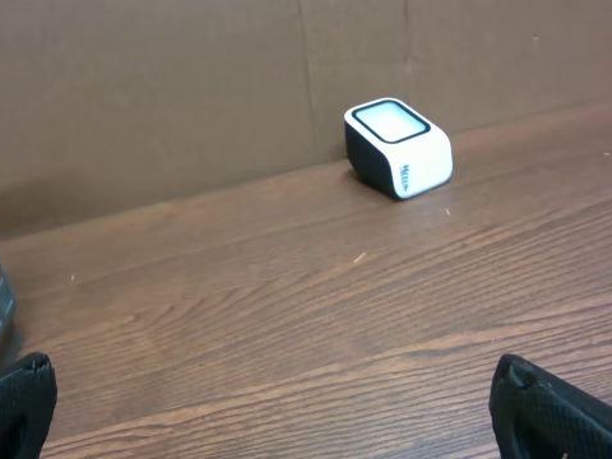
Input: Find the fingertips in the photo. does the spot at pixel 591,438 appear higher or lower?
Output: lower
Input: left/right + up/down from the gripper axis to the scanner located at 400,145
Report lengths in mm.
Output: right 153; down 50
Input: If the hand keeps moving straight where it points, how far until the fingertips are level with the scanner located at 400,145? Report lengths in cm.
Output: 40.1
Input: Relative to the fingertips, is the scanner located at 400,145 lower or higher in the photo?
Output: higher
